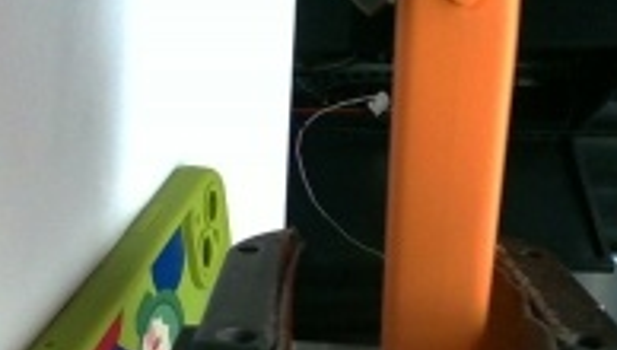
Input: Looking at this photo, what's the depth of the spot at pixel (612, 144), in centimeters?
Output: 172.9 cm.
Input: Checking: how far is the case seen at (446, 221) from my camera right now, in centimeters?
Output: 7.5 cm.
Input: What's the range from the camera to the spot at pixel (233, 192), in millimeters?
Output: 329 mm.
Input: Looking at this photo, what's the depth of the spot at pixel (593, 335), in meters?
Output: 0.071 m.
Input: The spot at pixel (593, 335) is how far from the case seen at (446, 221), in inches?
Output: 0.8 in.
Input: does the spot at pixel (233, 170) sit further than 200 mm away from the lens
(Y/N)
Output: Y.
